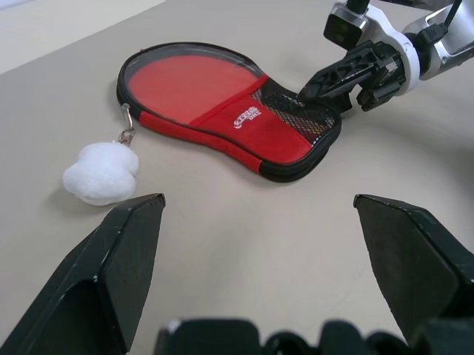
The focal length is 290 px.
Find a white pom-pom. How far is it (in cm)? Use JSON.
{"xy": [101, 179], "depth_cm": 21.8}
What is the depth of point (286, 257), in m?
0.220
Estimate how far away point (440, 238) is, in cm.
6.6
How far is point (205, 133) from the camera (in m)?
0.284
